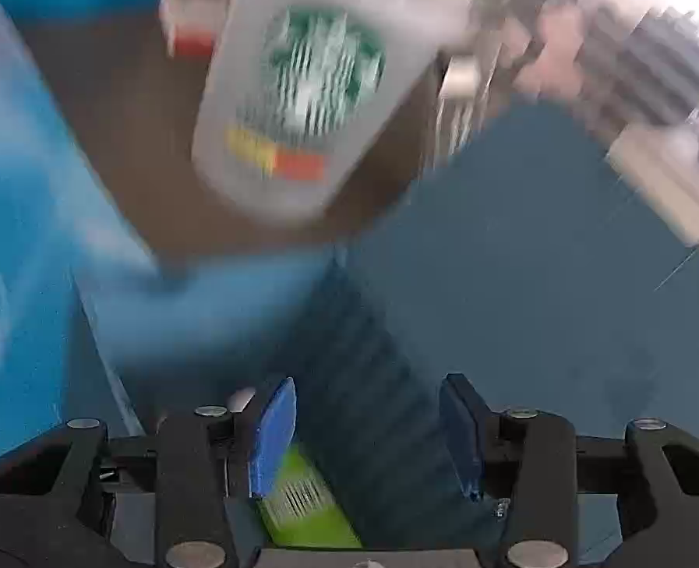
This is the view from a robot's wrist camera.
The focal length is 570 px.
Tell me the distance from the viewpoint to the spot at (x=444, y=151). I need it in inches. 13.7
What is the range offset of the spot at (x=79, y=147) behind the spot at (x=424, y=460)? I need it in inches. 5.4
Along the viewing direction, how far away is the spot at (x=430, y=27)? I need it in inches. 11.3
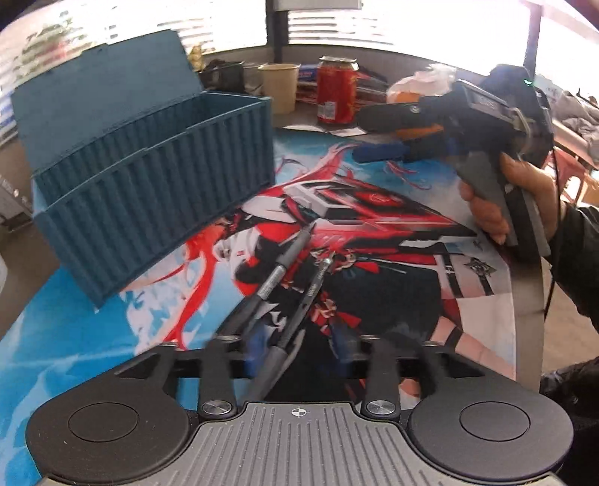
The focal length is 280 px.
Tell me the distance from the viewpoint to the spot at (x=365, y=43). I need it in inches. 19.8
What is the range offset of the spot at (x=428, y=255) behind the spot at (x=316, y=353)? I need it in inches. 2.2
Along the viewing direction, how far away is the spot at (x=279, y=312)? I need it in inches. 7.2
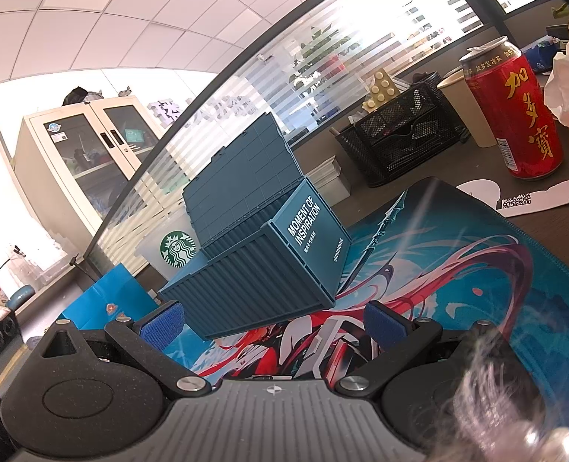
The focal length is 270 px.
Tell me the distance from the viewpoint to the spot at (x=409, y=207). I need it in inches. 11.7
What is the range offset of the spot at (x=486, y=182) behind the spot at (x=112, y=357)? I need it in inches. 5.8
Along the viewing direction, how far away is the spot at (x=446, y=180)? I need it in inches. 11.3
